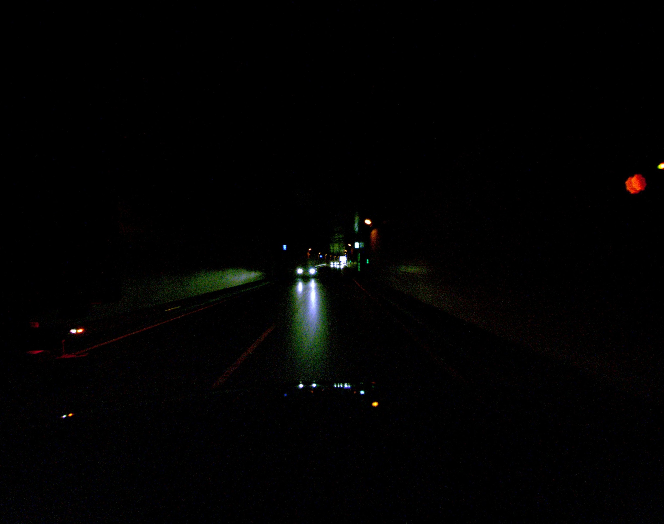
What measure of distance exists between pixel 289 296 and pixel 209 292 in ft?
12.5

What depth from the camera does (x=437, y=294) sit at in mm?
6165

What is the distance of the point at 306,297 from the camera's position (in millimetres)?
11079

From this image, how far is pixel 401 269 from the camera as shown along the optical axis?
960cm

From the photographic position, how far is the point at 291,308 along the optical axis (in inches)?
340

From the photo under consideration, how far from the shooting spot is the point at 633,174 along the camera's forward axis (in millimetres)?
2066

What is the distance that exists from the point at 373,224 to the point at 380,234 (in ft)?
9.31

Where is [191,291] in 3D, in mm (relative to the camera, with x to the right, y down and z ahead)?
(-6009, 1156, 9871)

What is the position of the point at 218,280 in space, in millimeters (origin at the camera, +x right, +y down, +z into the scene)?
(-5962, 815, 12100)

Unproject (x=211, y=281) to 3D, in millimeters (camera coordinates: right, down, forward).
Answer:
(-5959, 808, 11375)

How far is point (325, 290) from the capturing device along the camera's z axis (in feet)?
45.0

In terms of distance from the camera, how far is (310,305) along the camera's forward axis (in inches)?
355

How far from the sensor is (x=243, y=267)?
15353 millimetres

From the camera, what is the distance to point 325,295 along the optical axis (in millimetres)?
11756
